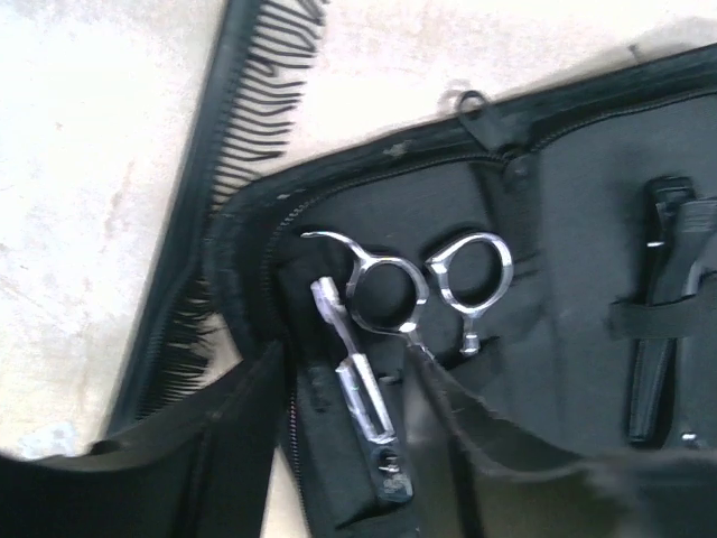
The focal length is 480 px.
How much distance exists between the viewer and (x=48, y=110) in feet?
0.395

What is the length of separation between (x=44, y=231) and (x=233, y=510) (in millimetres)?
93

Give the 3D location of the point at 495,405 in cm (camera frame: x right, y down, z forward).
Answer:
(5.1, 5.0, 17.5)

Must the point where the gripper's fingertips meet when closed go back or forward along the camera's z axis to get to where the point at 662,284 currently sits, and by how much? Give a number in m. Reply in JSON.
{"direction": "forward", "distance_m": 0.019}

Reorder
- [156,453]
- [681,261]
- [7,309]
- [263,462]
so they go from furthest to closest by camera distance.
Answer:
[681,261] > [7,309] > [263,462] > [156,453]

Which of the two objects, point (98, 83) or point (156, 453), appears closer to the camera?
point (156, 453)

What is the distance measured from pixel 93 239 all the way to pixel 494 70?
12.5 cm

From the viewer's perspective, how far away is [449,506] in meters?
0.063

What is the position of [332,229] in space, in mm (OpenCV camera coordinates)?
(-8, -12, 142)

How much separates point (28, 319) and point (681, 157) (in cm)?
20.9

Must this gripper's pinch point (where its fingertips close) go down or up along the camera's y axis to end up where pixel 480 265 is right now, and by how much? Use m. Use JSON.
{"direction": "up", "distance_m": 0.027}

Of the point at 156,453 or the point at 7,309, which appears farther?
the point at 7,309

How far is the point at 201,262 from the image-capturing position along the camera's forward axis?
14.0 cm

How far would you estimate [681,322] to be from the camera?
17.0 cm

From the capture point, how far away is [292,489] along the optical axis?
0.179 meters

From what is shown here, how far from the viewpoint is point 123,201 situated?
0.131 m

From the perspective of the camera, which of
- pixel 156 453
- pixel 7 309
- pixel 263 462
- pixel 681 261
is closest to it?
pixel 156 453

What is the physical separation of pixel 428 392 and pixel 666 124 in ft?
0.407

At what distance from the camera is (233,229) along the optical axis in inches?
5.40

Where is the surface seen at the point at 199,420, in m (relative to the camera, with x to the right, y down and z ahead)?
(-0.028, 0.026, 0.084)

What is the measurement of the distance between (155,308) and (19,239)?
39 millimetres

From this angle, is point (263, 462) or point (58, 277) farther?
point (58, 277)

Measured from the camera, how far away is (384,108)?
0.139 meters

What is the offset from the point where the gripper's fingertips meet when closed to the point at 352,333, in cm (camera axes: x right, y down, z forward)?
(0.3, -0.5, 0.3)

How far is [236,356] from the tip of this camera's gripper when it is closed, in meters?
0.036

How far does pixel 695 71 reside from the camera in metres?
0.151

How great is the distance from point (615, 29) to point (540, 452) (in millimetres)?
139
